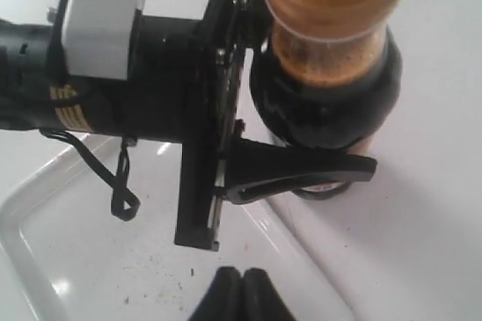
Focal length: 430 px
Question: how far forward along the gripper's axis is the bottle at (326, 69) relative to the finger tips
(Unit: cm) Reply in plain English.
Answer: 5.6 cm in the pointing direction.

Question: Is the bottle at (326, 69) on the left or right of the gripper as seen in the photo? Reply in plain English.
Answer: Going by the photo, right.

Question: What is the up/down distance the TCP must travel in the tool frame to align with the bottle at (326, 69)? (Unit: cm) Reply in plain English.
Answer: Around 5.7 cm up, I think.

